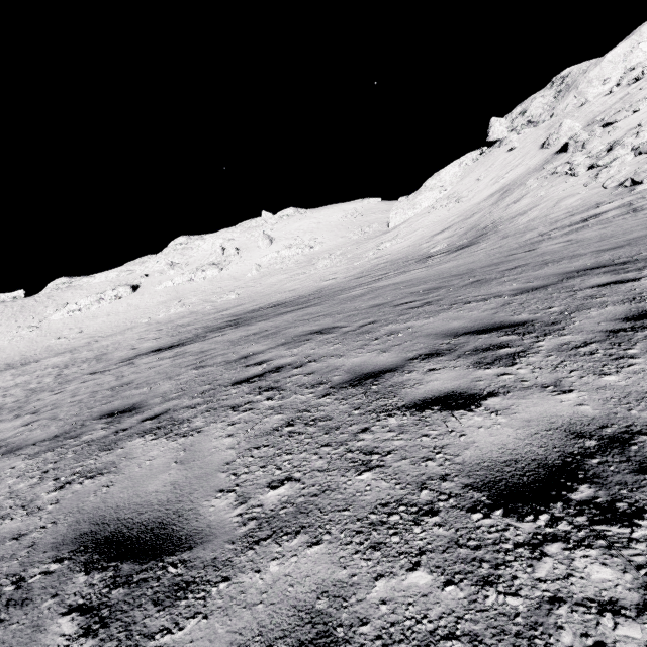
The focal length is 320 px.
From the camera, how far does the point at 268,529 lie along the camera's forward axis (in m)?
1.78

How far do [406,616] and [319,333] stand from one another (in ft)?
20.3

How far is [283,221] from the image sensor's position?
65812mm

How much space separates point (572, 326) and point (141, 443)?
4.85 meters

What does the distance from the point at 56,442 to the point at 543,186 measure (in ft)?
103

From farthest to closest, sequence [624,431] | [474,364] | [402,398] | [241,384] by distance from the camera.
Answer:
1. [241,384]
2. [474,364]
3. [402,398]
4. [624,431]

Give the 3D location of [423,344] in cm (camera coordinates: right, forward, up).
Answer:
(131, 426, -27)

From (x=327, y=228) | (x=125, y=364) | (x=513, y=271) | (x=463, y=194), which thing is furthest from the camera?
(x=327, y=228)

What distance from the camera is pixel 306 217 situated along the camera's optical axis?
6375cm

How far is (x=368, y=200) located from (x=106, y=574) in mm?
71373

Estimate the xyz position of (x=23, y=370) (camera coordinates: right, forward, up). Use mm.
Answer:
(-29056, 31359, -4557)

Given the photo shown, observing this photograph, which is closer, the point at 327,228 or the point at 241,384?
the point at 241,384

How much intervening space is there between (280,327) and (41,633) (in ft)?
30.4

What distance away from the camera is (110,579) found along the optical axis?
67.8 inches

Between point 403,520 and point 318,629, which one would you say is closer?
point 318,629

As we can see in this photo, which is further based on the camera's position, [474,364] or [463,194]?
[463,194]

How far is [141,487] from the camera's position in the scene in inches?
103

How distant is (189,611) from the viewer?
4.63ft

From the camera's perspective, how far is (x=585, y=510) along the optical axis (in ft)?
4.51

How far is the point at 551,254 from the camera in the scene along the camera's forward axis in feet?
33.1

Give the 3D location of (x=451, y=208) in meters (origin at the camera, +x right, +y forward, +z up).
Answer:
(14.74, 37.28, 13.22)

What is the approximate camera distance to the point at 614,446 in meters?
1.68

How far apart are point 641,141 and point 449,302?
24.2 m
